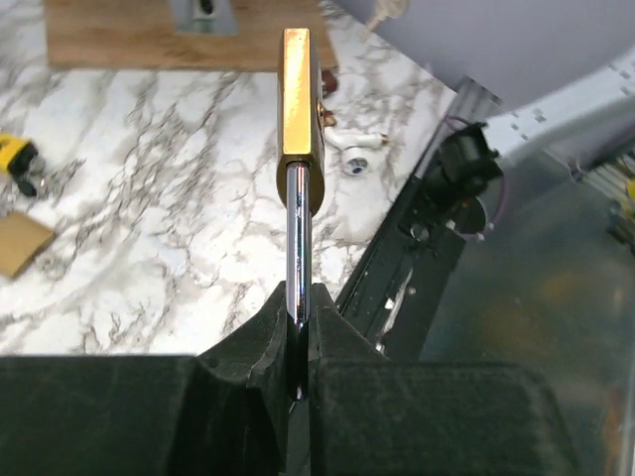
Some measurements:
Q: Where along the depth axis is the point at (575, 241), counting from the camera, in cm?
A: 72.5 cm
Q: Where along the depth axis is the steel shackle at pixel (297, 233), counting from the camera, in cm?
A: 11.4 cm
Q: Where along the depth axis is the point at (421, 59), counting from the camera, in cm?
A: 80.0 cm
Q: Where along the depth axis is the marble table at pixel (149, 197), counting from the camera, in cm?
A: 51.0 cm
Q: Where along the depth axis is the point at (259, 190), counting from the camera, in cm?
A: 56.3 cm
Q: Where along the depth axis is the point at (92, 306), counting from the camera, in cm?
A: 44.4 cm
